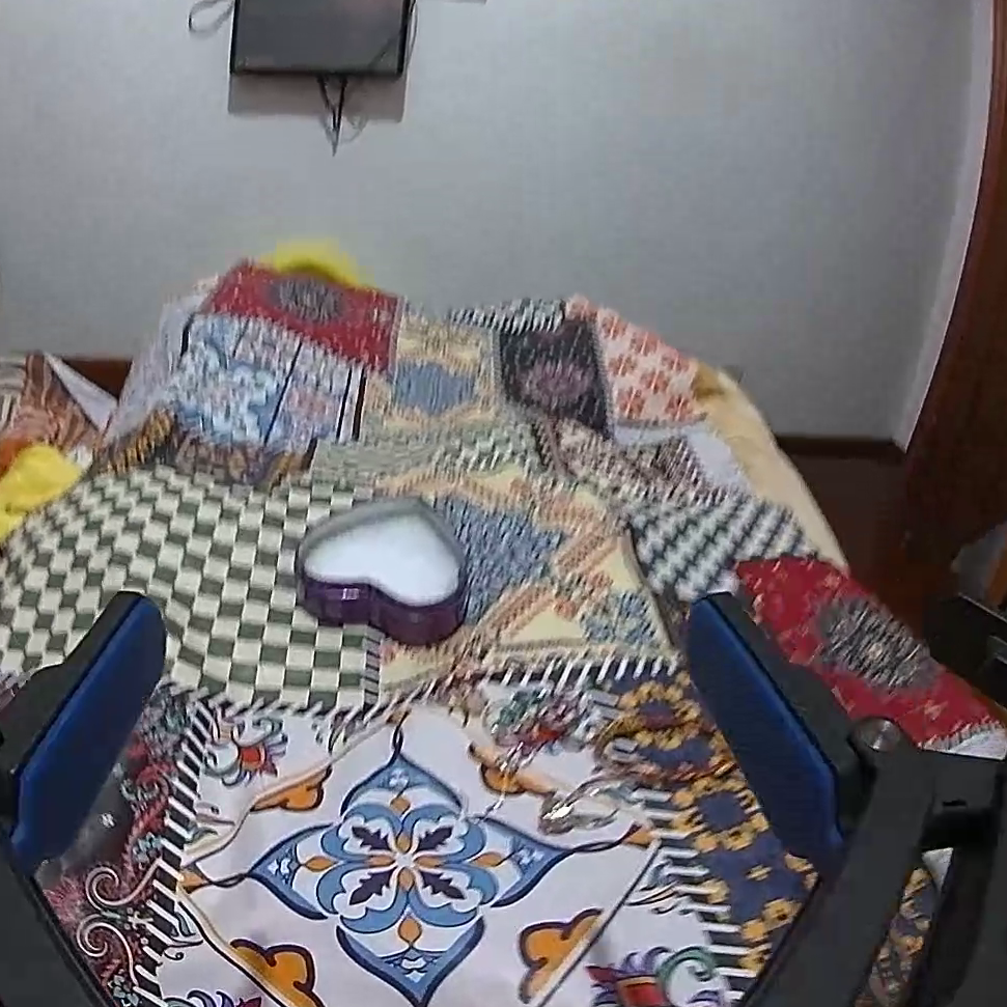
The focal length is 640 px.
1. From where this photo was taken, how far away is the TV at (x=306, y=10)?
1.203 m
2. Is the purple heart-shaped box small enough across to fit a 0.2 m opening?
yes
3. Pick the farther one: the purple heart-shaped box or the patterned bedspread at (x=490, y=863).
the purple heart-shaped box
